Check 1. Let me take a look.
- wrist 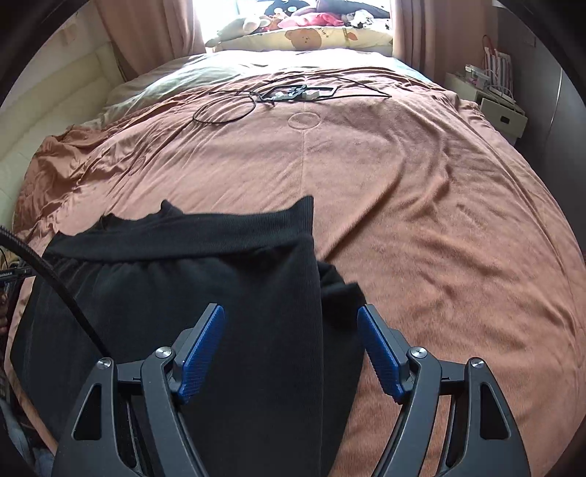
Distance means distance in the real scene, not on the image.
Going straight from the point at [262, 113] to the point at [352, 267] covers 357 millimeters.
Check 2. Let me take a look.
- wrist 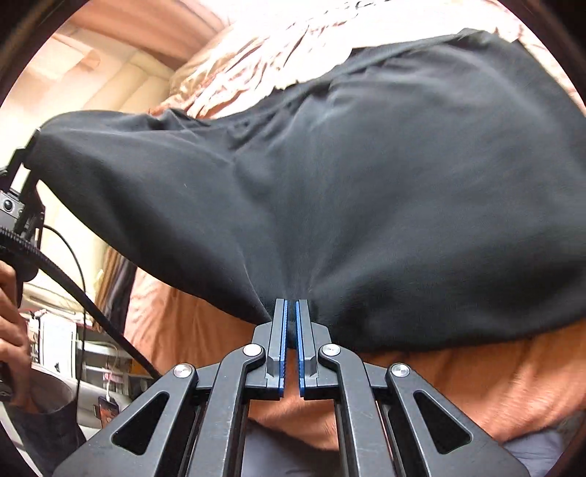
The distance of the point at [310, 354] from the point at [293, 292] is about 79 millimeters.
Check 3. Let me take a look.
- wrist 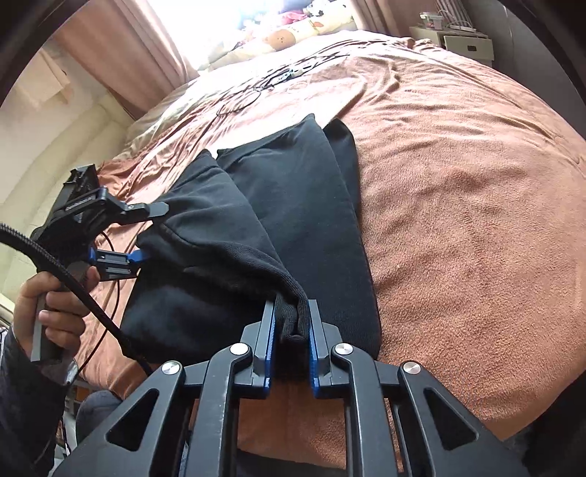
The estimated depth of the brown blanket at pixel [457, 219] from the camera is 155 millimeters.
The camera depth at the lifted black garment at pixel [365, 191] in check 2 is 153 millimeters.
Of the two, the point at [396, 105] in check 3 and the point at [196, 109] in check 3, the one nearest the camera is the point at [396, 105] in check 3.
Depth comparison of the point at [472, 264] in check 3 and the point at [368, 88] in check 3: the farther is the point at [368, 88] in check 3.
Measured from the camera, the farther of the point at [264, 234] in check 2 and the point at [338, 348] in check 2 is the point at [264, 234] in check 2.
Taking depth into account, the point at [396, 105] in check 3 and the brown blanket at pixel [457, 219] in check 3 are 218 millimeters apart.
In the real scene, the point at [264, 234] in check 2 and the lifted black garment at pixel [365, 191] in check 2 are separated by 84 millimeters, point to point.
